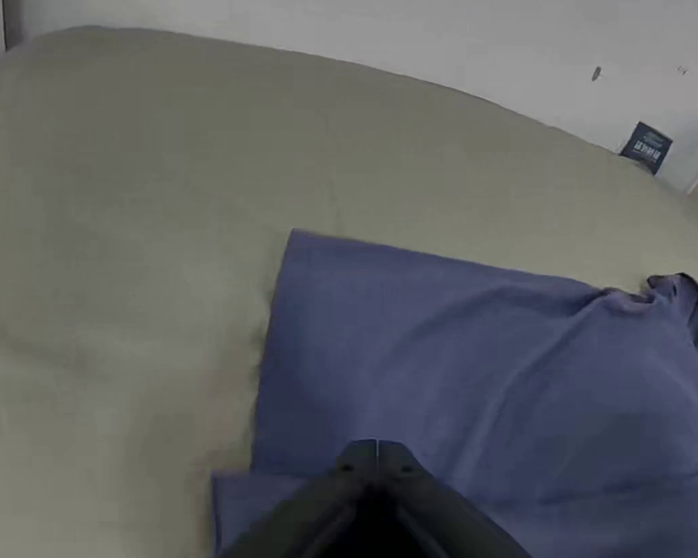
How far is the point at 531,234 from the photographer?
42.4 cm

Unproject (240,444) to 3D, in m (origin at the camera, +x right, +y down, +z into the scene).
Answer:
(-0.062, 0.092, 0.199)

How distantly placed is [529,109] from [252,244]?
90.9cm

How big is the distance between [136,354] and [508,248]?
360 mm

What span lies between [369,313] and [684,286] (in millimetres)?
445

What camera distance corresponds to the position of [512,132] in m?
0.703

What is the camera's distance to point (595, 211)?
1.744 feet

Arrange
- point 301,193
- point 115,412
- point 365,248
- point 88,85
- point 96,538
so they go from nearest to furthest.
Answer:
1. point 96,538
2. point 115,412
3. point 365,248
4. point 301,193
5. point 88,85

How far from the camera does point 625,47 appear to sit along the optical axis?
2.351 ft

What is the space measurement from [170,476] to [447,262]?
259 millimetres

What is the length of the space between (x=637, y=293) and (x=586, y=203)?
20.1 centimetres

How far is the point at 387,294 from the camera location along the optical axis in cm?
27.9

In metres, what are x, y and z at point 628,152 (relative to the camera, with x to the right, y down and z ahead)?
(0.850, -0.397, 0.935)

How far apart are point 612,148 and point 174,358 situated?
1.233 meters

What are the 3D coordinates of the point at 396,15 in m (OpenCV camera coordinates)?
(0.098, -0.604, 0.745)

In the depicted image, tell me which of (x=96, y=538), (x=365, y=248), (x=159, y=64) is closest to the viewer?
(x=96, y=538)

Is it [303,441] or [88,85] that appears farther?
[88,85]

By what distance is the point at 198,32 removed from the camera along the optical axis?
76.8 centimetres

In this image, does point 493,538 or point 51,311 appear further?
point 51,311

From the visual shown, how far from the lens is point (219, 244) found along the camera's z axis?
11.76 inches

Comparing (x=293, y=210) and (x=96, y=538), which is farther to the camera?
(x=293, y=210)

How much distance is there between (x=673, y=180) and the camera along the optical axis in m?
0.976

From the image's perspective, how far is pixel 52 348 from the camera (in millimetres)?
204
